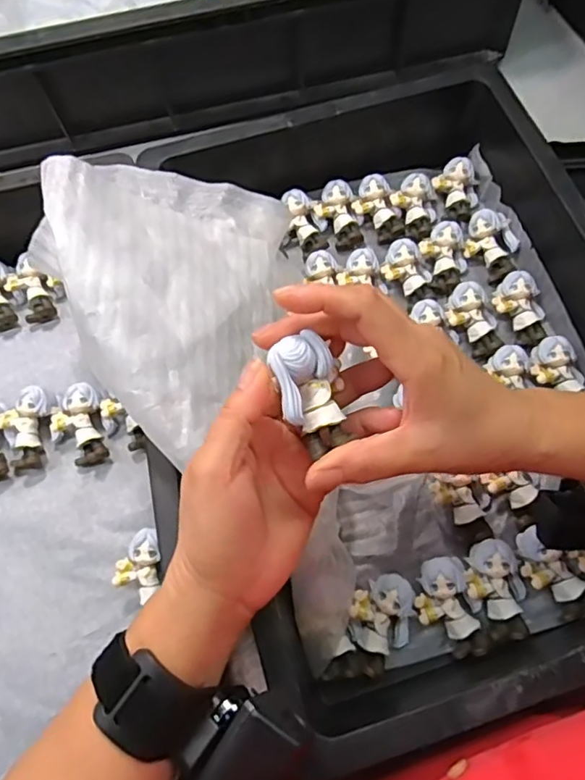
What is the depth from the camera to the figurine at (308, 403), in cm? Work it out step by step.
Opposite edges: (290, 335), (324, 454)
Real size parallel to the image plane ~ 6.1 cm
Apparent size = sqrt((324 - 290)**2 + (454 - 335)**2) = 124 px
Focal length ~ 560 px
Distance = focal length * real size / apparent size = 560 * 6.1 / 124 = 27.5 cm
